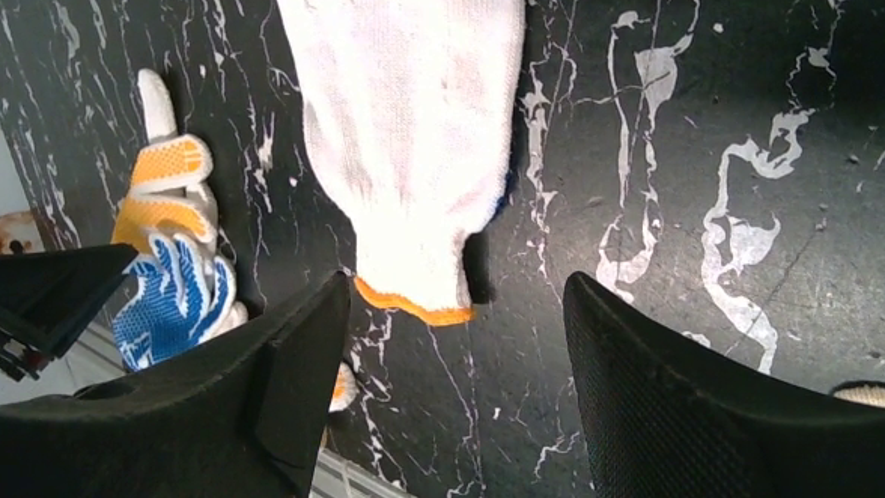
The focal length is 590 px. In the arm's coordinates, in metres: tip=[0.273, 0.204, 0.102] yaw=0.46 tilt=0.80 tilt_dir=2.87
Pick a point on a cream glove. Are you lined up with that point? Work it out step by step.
Cream glove: at (402, 27)
Spot straight below the gripper: (607, 192)
Error right in the picture ≈ -0.089 m
Error up in the picture ≈ 0.053 m
Picture right, in the arm's axes = (cos(yaw), sin(yaw)) = (cos(0.46), sin(0.46)) = (0.896, 0.444)
Picture up, in the arm's axes = (-sin(yaw), cos(yaw)) = (-0.444, 0.896)
Move = error right × picture right + error up × picture up = -0.089 × (0.896, 0.444) + 0.053 × (-0.444, 0.896) = (-0.103, 0.008) m
Goal = tip + move = (0.273, 0.204) + (-0.103, 0.008) = (0.170, 0.212) m
Length of the move = √((-0.103)² + 0.008²) = 0.103 m
Lined up (within 0.02 m)? 0.103 ≥ 0.02, so no
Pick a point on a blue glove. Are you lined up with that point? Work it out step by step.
Blue glove: at (172, 313)
Spot straight below the gripper: (607, 192)
Error right in the picture ≈ -0.312 m
Error up in the picture ≈ -0.154 m
Picture right, in the arm's axes = (cos(yaw), sin(yaw)) = (cos(0.46), sin(0.46)) = (0.896, 0.444)
Picture up, in the arm's axes = (-sin(yaw), cos(yaw)) = (-0.444, 0.896)
Move = error right × picture right + error up × picture up = -0.312 × (0.896, 0.444) + (-0.154) × (-0.444, 0.896) = (-0.211, -0.277) m
Goal = tip + move = (0.273, 0.204) + (-0.211, -0.277) = (0.062, -0.073) m
Length of the move = √((-0.211)² + (-0.277)²) = 0.348 m
Lined up (within 0.02 m)? 0.348 ≥ 0.02, so no
